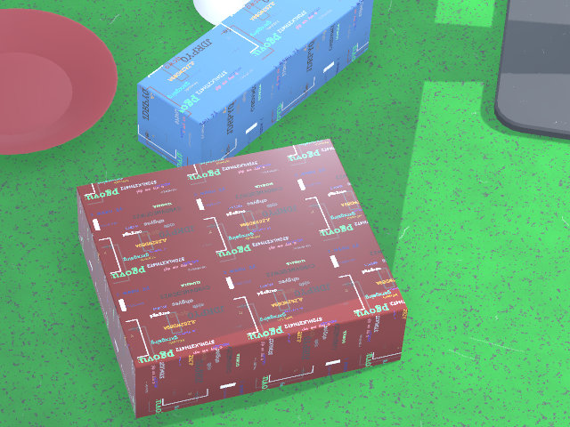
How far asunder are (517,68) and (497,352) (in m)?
0.302

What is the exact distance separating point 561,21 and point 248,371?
19.21 inches

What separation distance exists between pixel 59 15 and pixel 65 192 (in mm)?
188

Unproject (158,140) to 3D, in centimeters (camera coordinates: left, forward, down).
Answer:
(10.1, 150.3, -5.8)

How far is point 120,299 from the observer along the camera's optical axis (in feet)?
4.376

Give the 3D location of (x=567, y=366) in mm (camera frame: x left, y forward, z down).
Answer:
(-210, 1389, 114)

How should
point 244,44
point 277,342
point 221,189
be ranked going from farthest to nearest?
point 244,44, point 221,189, point 277,342

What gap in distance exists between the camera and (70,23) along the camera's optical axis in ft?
5.207

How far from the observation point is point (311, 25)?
153.1cm

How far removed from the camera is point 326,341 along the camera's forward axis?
1.339 m

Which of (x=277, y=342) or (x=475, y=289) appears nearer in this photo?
(x=277, y=342)

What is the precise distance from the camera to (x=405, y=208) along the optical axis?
148.9cm

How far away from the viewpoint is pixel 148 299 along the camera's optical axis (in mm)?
1335

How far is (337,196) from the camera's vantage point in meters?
1.412

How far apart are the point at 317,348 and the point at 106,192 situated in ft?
0.665

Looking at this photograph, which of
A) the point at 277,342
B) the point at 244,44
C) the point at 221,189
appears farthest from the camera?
the point at 244,44

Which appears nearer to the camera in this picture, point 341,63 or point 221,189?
point 221,189

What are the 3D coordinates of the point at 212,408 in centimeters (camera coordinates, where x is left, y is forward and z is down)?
(5.2, 134.8, 14.1)

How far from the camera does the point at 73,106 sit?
1540 mm

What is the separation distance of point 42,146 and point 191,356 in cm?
27.3

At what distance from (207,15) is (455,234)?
0.314 metres

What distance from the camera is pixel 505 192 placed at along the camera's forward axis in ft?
4.941

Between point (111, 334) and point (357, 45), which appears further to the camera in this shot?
point (357, 45)
